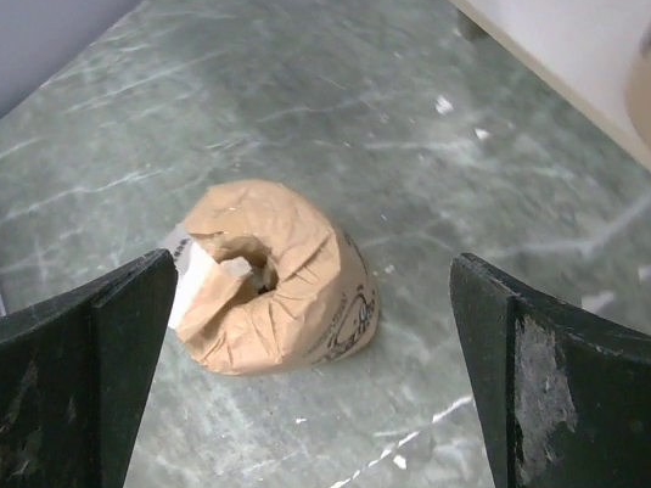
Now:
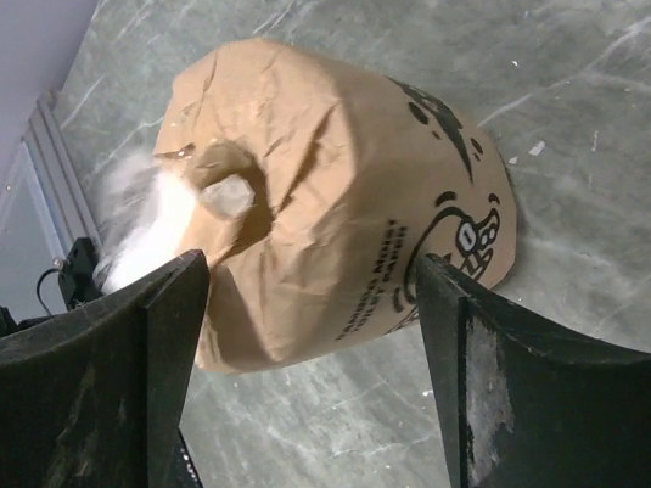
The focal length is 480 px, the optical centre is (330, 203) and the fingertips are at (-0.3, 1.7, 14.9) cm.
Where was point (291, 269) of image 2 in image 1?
[301, 312]
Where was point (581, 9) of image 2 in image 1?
[421, 197]
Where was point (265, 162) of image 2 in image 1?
[282, 253]
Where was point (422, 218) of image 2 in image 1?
[352, 296]
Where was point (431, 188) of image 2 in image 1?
[356, 280]
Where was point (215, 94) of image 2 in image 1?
[247, 208]
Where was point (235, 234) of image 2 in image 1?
[236, 291]
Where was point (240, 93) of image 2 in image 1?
[268, 212]
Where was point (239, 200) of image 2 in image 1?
[248, 273]
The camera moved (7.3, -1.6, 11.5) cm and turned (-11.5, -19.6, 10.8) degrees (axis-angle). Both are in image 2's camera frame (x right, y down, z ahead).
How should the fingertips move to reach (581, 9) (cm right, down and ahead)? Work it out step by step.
In image 1: (421, 197)
Lens distortion: too large to triangulate
Depth ≈ 19.5 cm
Right of the camera ≈ 10.3 cm
Down from the camera ≈ -8.0 cm
From the fingertips = (right, down, depth) − fingertips = (10.3, -8.0, 19.5) − (-0.3, 1.7, 14.9) = (10.6, -9.7, 4.6) cm
Between the fingers? no
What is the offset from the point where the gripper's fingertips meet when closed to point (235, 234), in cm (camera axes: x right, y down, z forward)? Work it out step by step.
In image 1: (236, 291)
Lens distortion: small
With the camera's turn undone = (236, 291) rotated by (11.5, 19.6, -10.8) degrees = (410, 193)
Parallax in x = 410 − 235 = 175 px
Pixels from centre = 410 − 330 = 80 px
Depth = (focal length × move right − pixels from centre × move ahead) / parallax = (480 × 7.3 − 80 × 11.5) / 175 = (3504 − 920) / 175 = 2584 / 175 = 14.8 cm
Right of the camera = (x − centre x) × depth / focal length = (235 − 330) × 14.8 / 480 = -2.9 cm
Down from the camera = (y − centre y) × depth / focal length = (234 − 203) × 14.8 / 480 = 1.0 cm
From the fingertips = (right, down, depth) − fingertips = (-2.9, 1.0, 14.8) − (-0.3, 1.7, 14.9) = (-2.6, -0.7, -0.1) cm
Between the fingers? maybe
